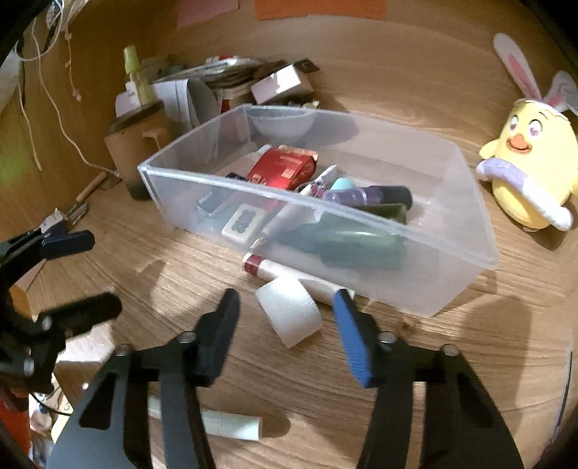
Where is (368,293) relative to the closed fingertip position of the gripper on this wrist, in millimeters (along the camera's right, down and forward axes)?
(56, 0, 12)

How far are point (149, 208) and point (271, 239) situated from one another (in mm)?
192

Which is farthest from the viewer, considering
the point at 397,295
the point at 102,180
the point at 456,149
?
the point at 102,180

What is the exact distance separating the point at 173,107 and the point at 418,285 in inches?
13.06

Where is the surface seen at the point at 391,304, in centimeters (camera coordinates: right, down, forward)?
(7.5, 4.6, 13.9)

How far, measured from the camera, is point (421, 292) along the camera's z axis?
115mm

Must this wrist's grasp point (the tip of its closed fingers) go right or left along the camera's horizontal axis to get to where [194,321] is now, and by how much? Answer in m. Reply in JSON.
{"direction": "left", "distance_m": 0.066}

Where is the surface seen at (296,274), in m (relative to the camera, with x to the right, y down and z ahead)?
(0.008, 0.024, 0.151)

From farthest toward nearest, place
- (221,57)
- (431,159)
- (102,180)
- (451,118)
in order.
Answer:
(102,180) → (221,57) → (451,118) → (431,159)

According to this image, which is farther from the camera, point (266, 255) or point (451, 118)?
point (451, 118)

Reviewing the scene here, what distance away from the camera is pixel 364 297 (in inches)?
5.81

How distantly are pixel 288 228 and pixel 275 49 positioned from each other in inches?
13.30

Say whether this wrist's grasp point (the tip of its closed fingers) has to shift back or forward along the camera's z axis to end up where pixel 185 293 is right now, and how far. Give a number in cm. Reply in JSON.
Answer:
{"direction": "forward", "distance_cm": 3.1}

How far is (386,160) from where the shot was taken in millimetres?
215

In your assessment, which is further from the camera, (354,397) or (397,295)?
(397,295)

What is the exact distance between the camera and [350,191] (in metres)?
0.17

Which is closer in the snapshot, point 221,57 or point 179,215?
point 179,215

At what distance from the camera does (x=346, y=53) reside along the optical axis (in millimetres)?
238

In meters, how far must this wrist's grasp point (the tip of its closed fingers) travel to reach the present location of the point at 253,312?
0.03

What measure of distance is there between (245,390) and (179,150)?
8.02 inches

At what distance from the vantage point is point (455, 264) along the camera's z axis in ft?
0.28

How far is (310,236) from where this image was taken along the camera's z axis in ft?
0.41

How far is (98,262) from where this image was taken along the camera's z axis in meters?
0.19

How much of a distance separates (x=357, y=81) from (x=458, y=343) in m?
0.35

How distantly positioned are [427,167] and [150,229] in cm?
30.9

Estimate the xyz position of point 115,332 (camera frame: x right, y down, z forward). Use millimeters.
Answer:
(-141, 78, 135)

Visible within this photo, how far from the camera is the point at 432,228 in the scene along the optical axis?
186 millimetres
